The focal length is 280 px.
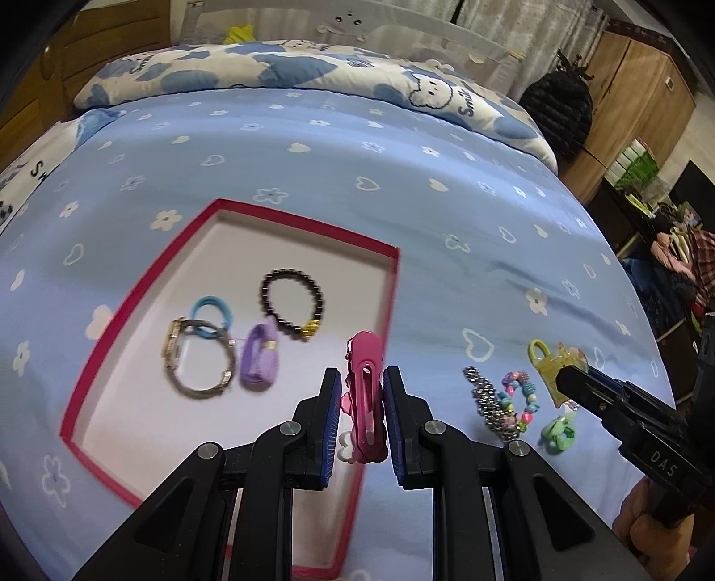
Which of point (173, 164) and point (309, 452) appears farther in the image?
point (173, 164)

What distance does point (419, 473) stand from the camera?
0.216ft

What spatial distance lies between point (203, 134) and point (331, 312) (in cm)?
46.3

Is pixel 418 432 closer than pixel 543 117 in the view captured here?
Yes

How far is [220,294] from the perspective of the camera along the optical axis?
0.736 feet

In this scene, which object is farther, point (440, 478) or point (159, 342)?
point (159, 342)

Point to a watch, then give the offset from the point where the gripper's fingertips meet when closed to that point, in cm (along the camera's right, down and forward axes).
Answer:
(197, 367), offset (-12.6, 1.2, 5.1)

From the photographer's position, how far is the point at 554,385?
14.7cm

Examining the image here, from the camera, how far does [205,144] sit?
371mm

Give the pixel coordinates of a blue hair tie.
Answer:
(212, 317)

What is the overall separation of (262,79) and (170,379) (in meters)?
0.884

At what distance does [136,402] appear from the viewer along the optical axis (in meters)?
0.148

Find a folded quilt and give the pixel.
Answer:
(268, 67)

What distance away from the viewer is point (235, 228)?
27.5 cm

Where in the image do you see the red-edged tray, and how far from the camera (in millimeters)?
(134, 313), 176 millimeters

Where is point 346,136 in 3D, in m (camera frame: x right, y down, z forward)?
(-0.029, -0.335, 0.473)

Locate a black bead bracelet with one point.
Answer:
[291, 304]

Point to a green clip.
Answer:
[559, 434]

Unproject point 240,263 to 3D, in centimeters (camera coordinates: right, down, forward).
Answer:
(-11.9, -4.1, 25.0)

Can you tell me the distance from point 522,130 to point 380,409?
119.7 cm

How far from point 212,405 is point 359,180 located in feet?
1.153

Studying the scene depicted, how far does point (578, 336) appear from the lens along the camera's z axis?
310mm

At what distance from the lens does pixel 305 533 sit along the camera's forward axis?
5.19 inches
